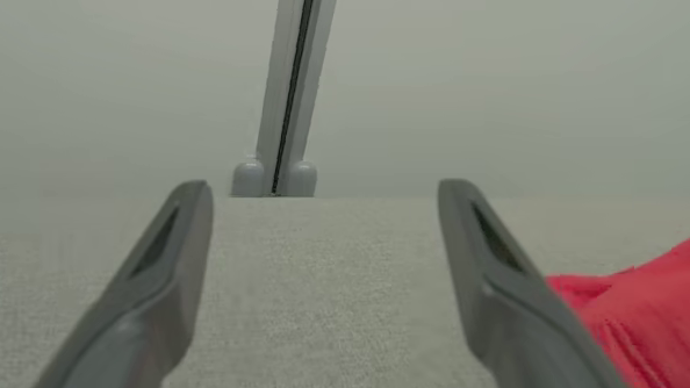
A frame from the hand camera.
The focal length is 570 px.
Say whether the surface at column 687, row 51 is located less than 50 cm from the camera that shot this.
A. No
B. Yes
=> A. No
From where this photo was taken, how far away is the surface at column 72, row 37?
A. 82.6 cm
B. 57.0 cm
=> B. 57.0 cm
For this photo, is the surface at column 193, row 123 or the surface at column 221, row 321 closer to the camera?
A. the surface at column 193, row 123
B. the surface at column 221, row 321
=> B. the surface at column 221, row 321
Could you estimate how far the surface at column 86, row 76 is from the camera?
A. 59.3 cm
B. 36.5 cm
=> A. 59.3 cm
Tell me how far it is between the surface at column 72, row 37 and the surface at column 687, row 51.
A. 85.7 cm
B. 145.1 cm
=> A. 85.7 cm
What's the range from the camera to the surface at column 107, row 188?
A. 98.8 cm
B. 66.5 cm
=> B. 66.5 cm
Can you tell if the surface at column 202, row 90 is more than 30 cm away from the camera?
A. No
B. Yes
=> B. Yes
